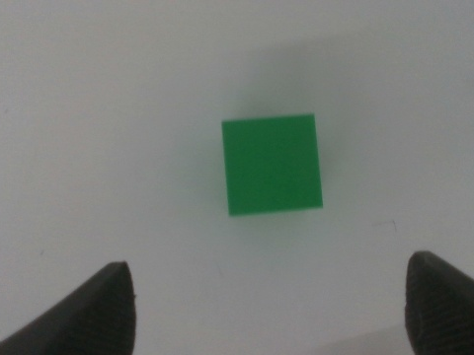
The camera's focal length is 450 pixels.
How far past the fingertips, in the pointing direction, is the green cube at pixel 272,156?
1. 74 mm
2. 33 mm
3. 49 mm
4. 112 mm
4.

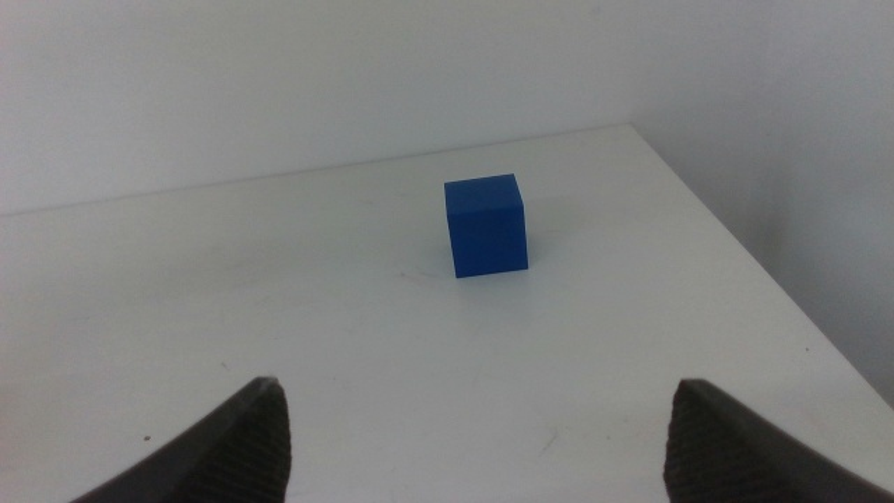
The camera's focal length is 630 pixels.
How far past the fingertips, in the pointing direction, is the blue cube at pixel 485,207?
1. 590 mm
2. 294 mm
2.

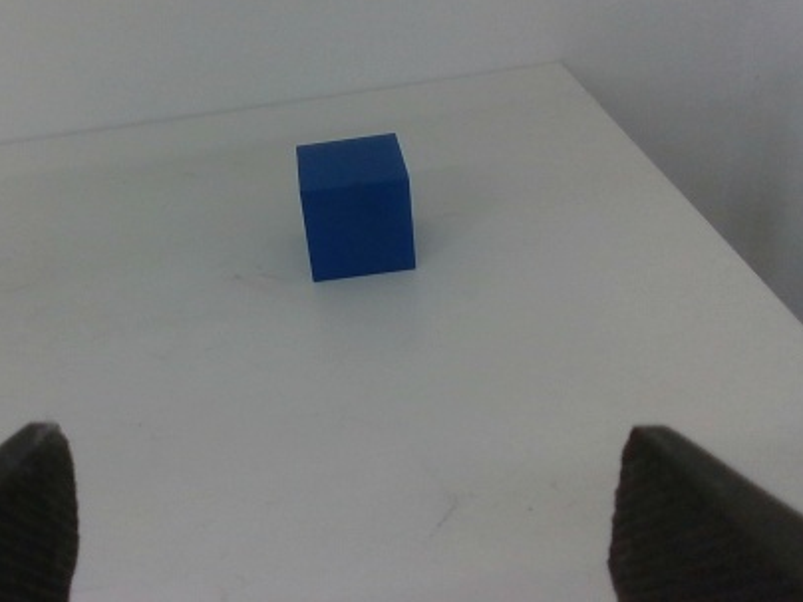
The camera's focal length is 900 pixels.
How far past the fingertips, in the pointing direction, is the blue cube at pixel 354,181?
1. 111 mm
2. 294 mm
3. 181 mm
2.

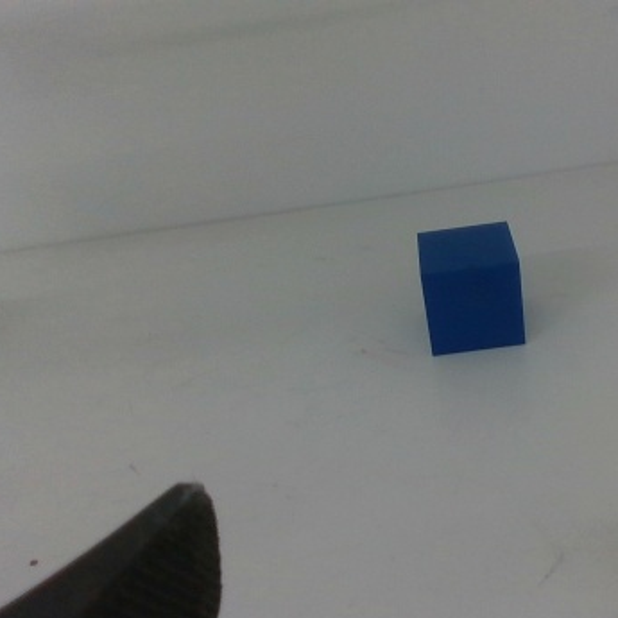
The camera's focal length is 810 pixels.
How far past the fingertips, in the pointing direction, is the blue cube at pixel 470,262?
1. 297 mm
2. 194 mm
1.

